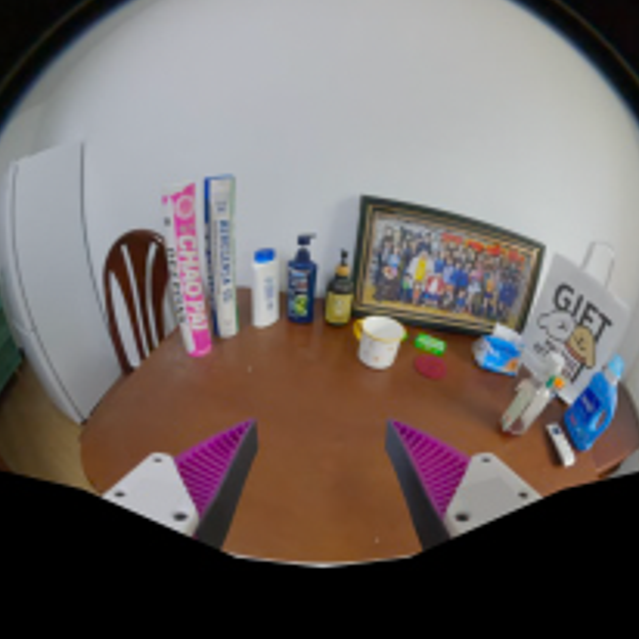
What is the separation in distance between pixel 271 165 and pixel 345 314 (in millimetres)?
483

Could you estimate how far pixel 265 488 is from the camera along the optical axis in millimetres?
351

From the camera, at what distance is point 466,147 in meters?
0.567

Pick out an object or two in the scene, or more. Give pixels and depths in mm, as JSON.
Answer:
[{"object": "yellow label", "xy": [339, 308], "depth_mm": 702}]

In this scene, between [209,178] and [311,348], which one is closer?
[209,178]

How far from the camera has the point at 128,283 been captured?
859 millimetres

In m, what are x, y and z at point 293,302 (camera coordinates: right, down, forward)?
(-0.069, -0.044, 0.702)

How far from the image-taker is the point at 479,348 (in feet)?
2.107

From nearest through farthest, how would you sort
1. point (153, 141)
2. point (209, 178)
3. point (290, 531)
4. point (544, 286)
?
point (290, 531) → point (209, 178) → point (544, 286) → point (153, 141)

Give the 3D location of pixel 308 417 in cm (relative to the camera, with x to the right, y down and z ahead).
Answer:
(-2.1, 18.1, 48.0)

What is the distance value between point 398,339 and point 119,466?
0.618 m

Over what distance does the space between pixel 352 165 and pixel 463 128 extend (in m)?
0.365

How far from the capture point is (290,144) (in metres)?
0.651

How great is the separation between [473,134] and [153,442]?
1.067m

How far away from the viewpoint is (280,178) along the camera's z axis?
70.6 centimetres

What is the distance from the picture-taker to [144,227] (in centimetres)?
83.3

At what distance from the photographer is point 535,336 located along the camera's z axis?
1.951ft
